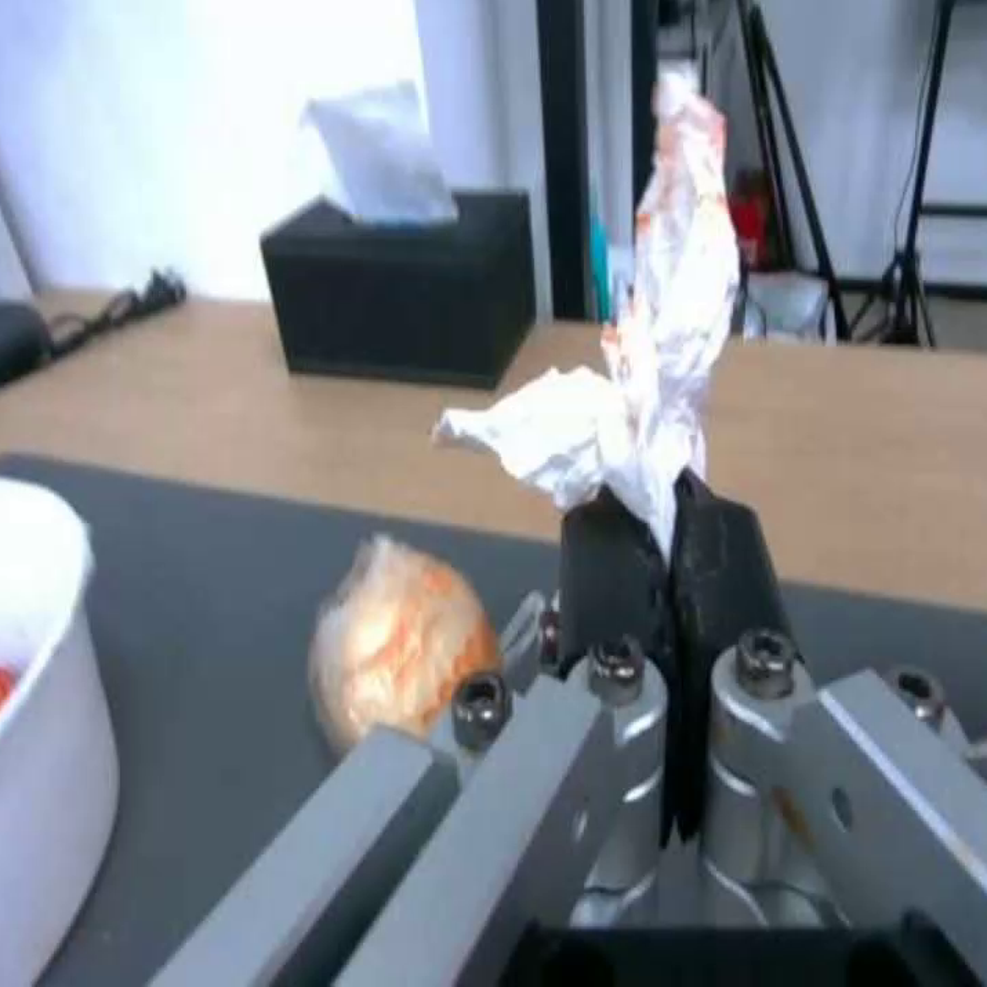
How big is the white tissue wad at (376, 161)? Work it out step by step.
Physical size ~ 9.2 cm
Edge pixels: (325, 175), (431, 147)
Apparent size = sqrt((431 - 325)**2 + (175 - 147)**2) = 110 px
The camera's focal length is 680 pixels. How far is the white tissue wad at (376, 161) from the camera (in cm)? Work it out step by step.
Depth = focal length * physical size / apparent size = 680 * 9.2 / 110 = 56.9 cm
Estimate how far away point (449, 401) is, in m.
0.566
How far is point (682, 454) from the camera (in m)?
0.133
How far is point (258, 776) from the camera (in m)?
0.331
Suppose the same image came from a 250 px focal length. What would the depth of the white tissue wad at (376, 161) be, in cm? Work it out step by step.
Depth = focal length * physical size / apparent size = 250 * 9.2 / 110 = 20.9 cm
